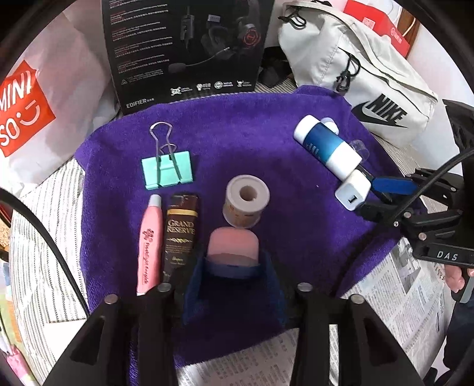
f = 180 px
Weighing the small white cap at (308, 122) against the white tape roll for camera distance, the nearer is the white tape roll.
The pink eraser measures 1.3 inches across.
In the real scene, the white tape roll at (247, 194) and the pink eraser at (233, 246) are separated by 1.4 inches, point to point.
